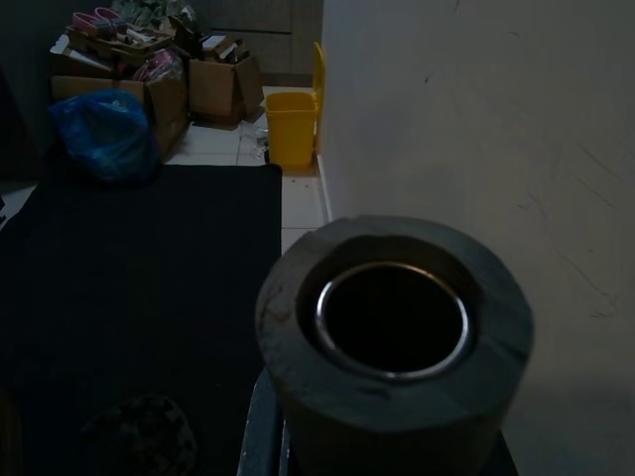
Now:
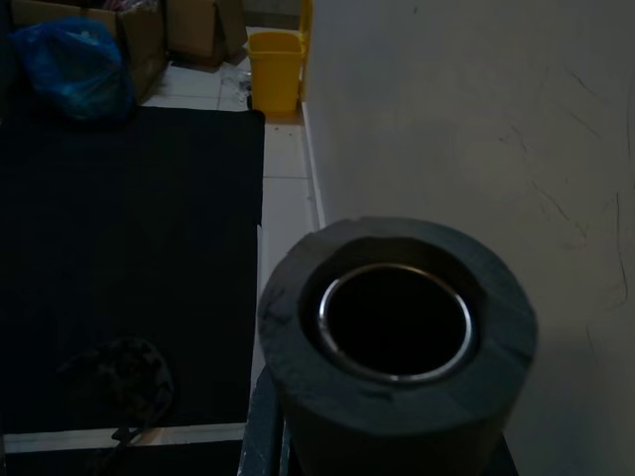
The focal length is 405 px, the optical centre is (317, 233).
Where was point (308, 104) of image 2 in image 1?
[322, 157]
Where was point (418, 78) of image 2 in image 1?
[430, 140]
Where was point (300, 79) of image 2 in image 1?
[314, 134]
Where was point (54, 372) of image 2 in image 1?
[77, 432]
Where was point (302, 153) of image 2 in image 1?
[318, 203]
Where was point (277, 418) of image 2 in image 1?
on the gripper
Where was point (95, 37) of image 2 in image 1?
[125, 105]
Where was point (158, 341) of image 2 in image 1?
[180, 398]
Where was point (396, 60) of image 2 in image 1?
[408, 123]
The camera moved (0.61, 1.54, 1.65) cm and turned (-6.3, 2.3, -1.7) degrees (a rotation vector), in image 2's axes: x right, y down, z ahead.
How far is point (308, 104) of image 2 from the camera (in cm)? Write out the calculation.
Match in image 1: (322, 157)
Lens distortion: small
With the camera's turn undone = (322, 157) rotated by (6.3, -2.3, 1.7) degrees = (309, 110)
Shift in y = 110 − 104 = 6 px, too small to triangulate
Depth by eye ≈ 140.1 cm
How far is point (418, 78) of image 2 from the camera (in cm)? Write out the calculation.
Match in image 1: (430, 140)
Lens distortion: small
With the camera's turn undone = (430, 140) rotated by (6.3, -2.3, 1.7) degrees = (419, 96)
Shift in y = 96 − 78 = 18 px
Pixels from centre = 96 − 233 = -137 px
Depth = (focal length × move down − pixels from centre × move ahead) / shift = (405 × 1.54 − (-137) × 1.65) / 18 = (623.7 − (-226.05)) / 18 = 849.75 / 18 = 47.2 cm
